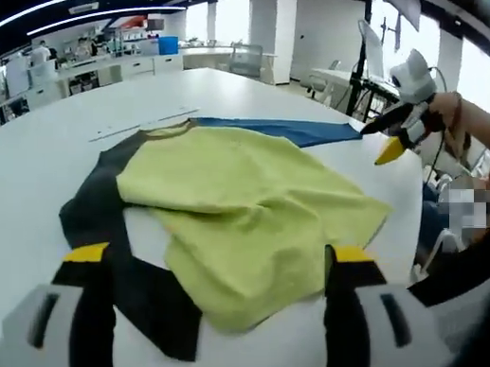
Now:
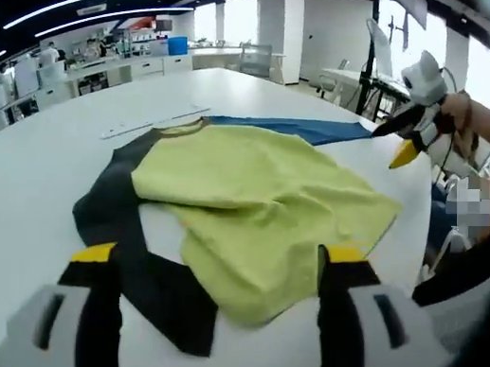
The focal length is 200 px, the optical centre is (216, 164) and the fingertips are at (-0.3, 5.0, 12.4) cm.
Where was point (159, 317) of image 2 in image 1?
[146, 323]
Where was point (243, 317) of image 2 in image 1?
[227, 323]
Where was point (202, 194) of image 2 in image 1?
[186, 198]
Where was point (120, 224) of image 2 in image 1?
[106, 229]
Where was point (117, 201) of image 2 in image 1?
[102, 207]
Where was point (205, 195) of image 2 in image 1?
[189, 199]
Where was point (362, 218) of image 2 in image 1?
[350, 222]
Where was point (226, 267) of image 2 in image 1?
[210, 274]
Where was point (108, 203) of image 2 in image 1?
[93, 209]
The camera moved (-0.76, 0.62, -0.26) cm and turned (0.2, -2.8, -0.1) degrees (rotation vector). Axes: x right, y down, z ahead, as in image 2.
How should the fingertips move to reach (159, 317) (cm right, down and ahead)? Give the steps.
Same point in image 1: (146, 323)
Lens distortion: too large to triangulate
Depth ≈ 13.1 cm
Right of the camera ≈ -5.0 cm
Down from the camera ≈ 13.5 cm
From the fingertips = (right, down, depth) - fingertips = (-5.0, 13.5, 13.1) - (-0.3, 5.0, 12.4) = (-4.7, 8.5, 0.7) cm
Would closing now pinch that exact spot? no
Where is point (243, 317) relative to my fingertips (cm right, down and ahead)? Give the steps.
Same point in image 1: (227, 323)
Lens distortion: too large to triangulate
Depth ≈ 13.2 cm
Right of the camera ≈ 2.2 cm
Down from the camera ≈ 13.1 cm
From the fingertips = (right, down, depth) - fingertips = (2.2, 13.1, 13.2) - (-0.3, 5.0, 12.4) = (2.5, 8.1, 0.8) cm
Would closing now pinch that exact spot? no
